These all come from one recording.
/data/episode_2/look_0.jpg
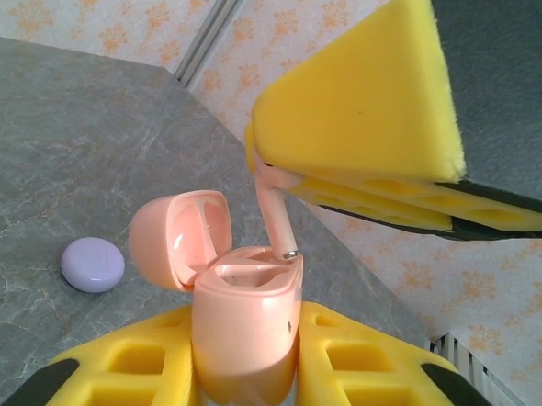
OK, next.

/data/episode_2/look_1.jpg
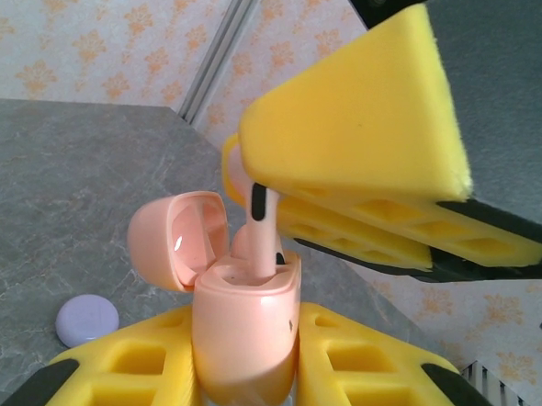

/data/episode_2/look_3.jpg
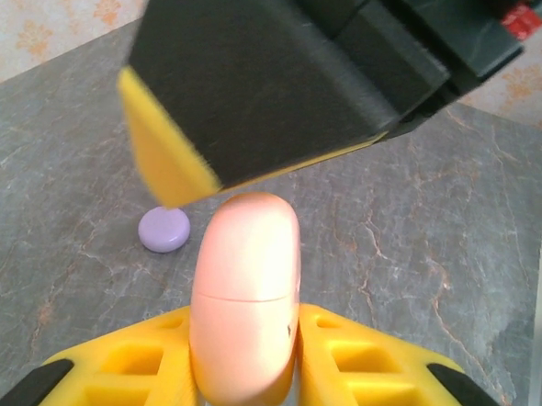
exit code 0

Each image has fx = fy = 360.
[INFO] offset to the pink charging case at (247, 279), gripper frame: left: 0.0 cm, then up: 2.5 cm, then back: 1.3 cm
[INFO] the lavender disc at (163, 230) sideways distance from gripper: left: 8.0 cm
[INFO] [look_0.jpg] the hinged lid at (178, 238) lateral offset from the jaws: left: 1.5 cm
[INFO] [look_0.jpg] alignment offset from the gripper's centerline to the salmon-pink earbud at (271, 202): right: 0.6 cm, then up: 3.0 cm
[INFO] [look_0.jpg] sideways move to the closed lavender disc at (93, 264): left: 12.2 cm
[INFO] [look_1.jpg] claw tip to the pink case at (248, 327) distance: 3.1 cm
